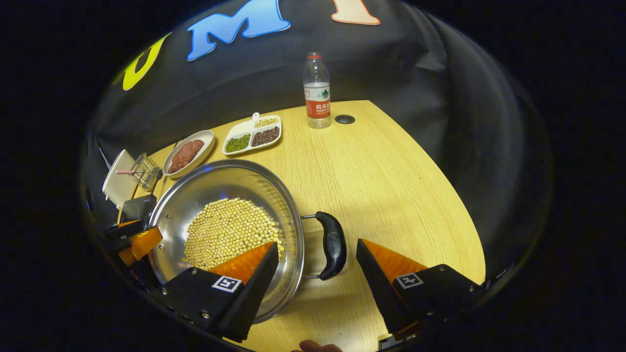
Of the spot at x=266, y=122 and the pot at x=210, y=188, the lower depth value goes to the pot at x=210, y=188.
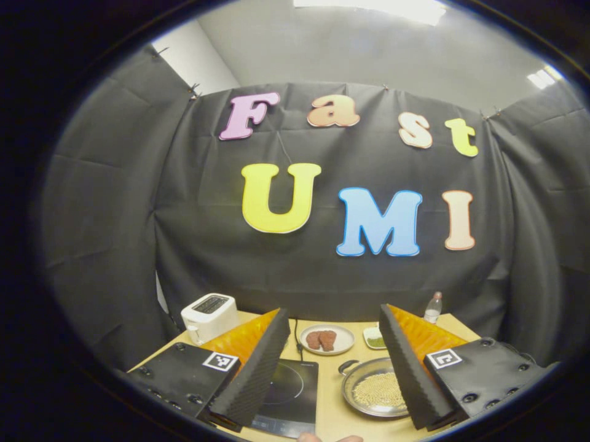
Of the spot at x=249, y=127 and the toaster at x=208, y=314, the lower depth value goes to the toaster at x=208, y=314.
